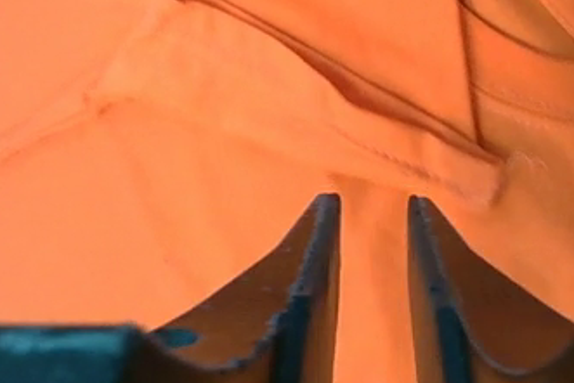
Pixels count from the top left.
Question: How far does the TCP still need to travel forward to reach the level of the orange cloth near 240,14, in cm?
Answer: 11.0

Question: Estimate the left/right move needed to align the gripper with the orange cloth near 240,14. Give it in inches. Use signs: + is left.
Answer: +1.9

